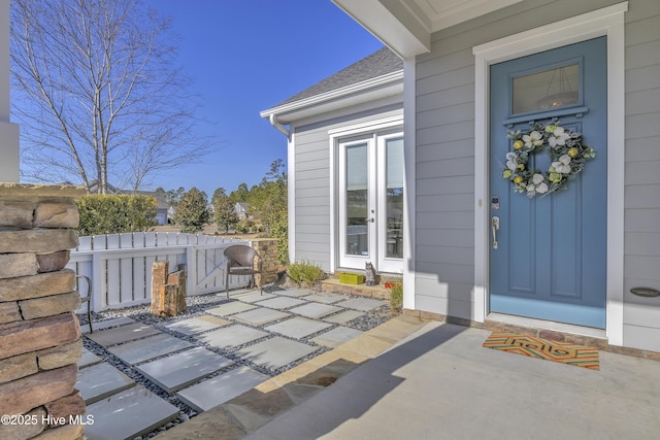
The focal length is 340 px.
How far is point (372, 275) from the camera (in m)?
4.684
